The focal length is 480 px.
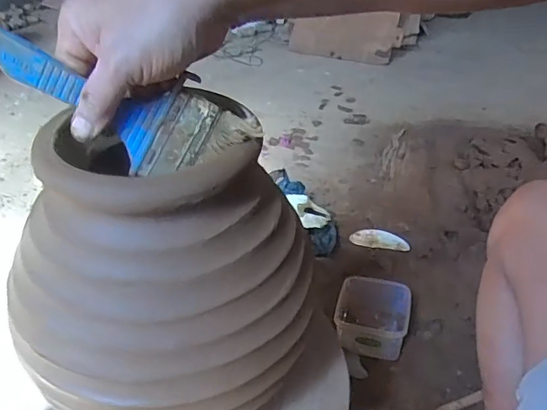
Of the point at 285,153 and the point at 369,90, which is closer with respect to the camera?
the point at 285,153

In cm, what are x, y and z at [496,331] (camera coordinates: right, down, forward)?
(25.6, 14.6, 55.4)

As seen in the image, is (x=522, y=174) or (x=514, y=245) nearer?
(x=514, y=245)

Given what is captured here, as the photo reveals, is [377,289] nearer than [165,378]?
No

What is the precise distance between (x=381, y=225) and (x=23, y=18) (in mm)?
2294

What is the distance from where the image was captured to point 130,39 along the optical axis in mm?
283

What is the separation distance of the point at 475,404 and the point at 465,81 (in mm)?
1183

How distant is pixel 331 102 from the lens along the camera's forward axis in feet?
5.860

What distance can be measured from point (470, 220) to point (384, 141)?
472 millimetres

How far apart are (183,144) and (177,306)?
0.382 feet

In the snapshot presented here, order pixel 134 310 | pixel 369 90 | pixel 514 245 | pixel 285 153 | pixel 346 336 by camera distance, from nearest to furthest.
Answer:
1. pixel 134 310
2. pixel 514 245
3. pixel 346 336
4. pixel 285 153
5. pixel 369 90

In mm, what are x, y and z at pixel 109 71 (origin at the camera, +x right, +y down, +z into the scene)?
(-101, -82, 290)

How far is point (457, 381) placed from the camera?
0.861 meters

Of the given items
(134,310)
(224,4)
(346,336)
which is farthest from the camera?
(346,336)

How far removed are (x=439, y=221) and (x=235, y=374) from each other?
957mm

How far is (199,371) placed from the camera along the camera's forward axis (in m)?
0.351

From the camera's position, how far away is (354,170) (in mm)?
1460

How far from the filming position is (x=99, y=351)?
34.0 centimetres

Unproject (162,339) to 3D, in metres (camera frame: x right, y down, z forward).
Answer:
(-0.080, 0.097, 0.339)

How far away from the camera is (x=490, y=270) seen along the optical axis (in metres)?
0.575

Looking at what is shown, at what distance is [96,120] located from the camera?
311 millimetres

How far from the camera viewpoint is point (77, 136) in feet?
1.052

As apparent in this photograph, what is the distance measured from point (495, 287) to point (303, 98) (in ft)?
4.281
